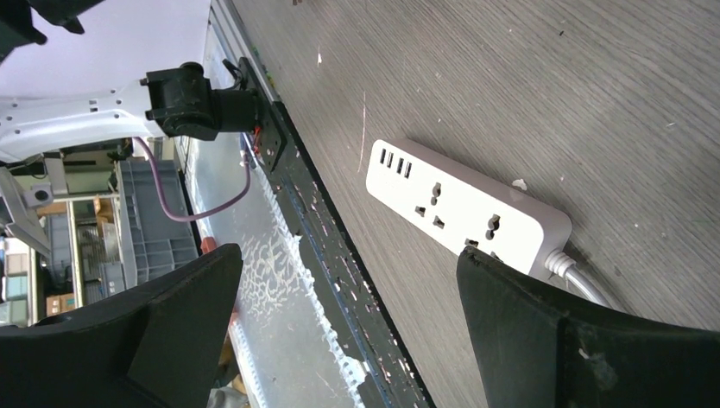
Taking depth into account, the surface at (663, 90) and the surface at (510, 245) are 10 cm apart.
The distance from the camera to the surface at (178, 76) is 47 cm.
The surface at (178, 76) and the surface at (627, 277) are 51 cm apart.
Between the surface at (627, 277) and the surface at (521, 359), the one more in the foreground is the surface at (521, 359).
